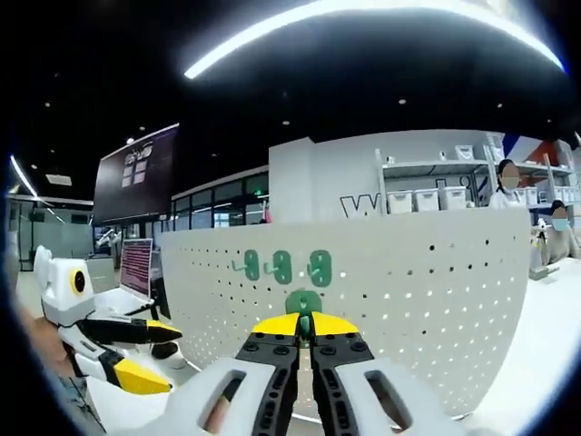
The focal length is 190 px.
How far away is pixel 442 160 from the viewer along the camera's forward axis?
169.8 cm

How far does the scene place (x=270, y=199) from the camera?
2.948m

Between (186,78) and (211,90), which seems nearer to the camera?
(186,78)

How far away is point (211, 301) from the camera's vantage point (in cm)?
30.3

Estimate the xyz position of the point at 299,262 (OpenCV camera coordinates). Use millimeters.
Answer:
(-3, 49, 234)

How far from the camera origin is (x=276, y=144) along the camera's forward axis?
301.9 centimetres

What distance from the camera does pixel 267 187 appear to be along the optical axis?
356.2 cm

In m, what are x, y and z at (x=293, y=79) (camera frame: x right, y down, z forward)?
(-0.087, -1.610, 1.704)

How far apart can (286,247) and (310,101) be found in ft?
7.969

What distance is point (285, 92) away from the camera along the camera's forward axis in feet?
6.281

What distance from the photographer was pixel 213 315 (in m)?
0.302

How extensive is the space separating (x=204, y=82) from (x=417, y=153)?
2921 millimetres

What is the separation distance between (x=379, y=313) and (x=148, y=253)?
2.560 feet

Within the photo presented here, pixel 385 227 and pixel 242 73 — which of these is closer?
pixel 385 227

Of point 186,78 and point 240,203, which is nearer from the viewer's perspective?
point 186,78

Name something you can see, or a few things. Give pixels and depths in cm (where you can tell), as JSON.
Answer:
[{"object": "pegboard", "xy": [426, 300], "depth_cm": 17.1}, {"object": "green hook", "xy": [304, 302], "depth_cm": 11.9}, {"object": "monitor", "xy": [136, 268]}, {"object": "mounted hooks", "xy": [282, 267], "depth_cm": 24.3}]

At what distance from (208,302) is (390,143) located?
9.579ft

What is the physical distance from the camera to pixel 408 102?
1839 millimetres
